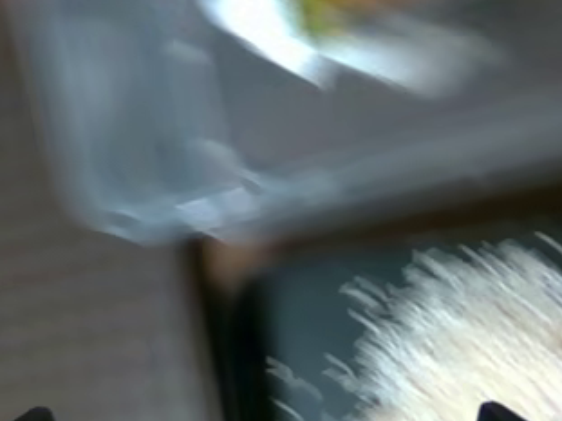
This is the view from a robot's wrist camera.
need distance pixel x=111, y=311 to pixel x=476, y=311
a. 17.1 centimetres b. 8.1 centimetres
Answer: a.
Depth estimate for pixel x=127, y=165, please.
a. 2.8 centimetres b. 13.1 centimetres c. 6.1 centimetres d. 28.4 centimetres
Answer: d.
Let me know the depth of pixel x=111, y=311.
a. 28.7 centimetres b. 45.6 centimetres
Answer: a.
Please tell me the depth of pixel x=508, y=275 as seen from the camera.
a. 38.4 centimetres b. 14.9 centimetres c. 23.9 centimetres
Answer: c.
